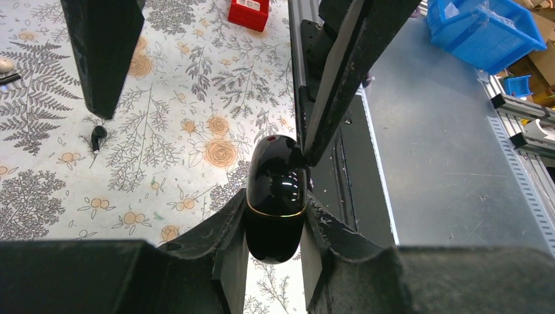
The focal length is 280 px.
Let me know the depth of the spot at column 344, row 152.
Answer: 16.9 inches or so.
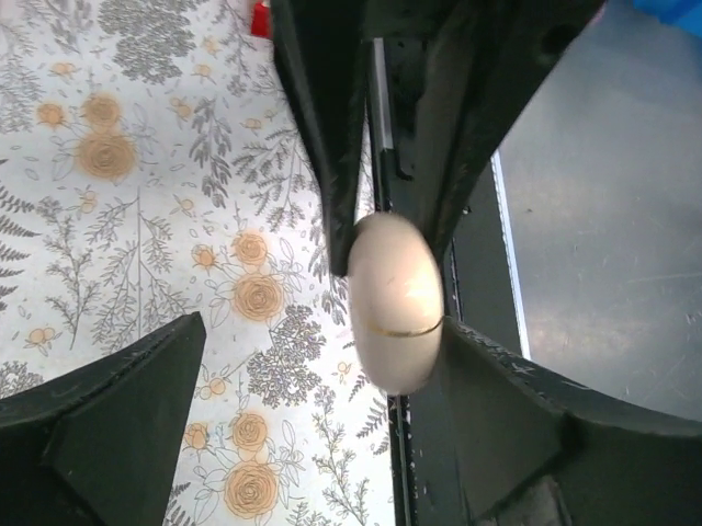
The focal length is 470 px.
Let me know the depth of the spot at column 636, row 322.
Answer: 19.6 inches or so.
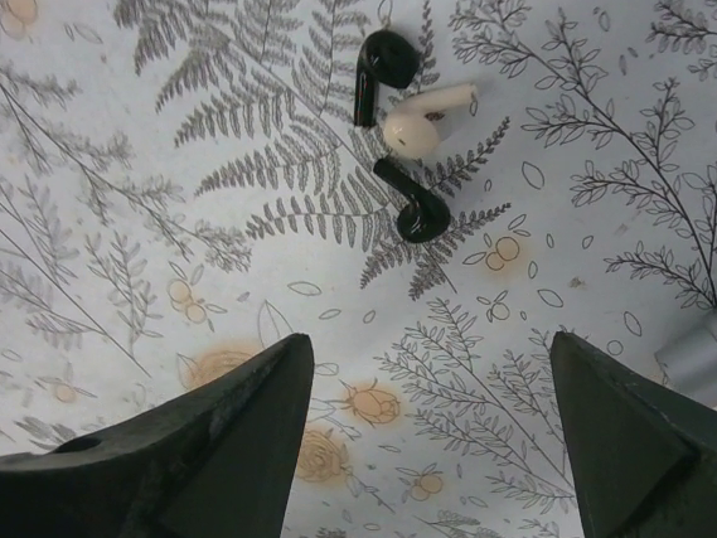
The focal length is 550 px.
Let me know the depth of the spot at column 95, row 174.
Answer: 8.2 inches or so.
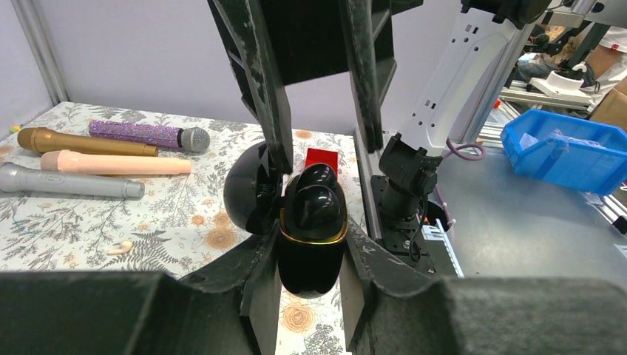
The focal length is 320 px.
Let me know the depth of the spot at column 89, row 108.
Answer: 29.2 inches or so.
